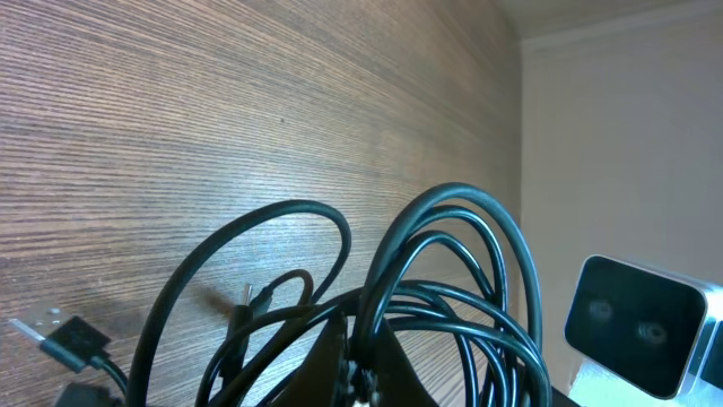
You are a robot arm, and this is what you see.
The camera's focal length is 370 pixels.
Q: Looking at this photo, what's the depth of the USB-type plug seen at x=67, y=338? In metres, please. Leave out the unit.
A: 0.163
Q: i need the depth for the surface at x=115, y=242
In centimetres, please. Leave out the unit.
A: 18.0
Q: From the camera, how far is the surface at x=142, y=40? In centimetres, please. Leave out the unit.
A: 18.9
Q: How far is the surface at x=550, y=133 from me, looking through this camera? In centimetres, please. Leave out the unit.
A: 77.2
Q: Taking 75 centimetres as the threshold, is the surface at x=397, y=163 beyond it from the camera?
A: nope
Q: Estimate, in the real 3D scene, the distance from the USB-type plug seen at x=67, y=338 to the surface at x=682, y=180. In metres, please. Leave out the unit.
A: 0.856
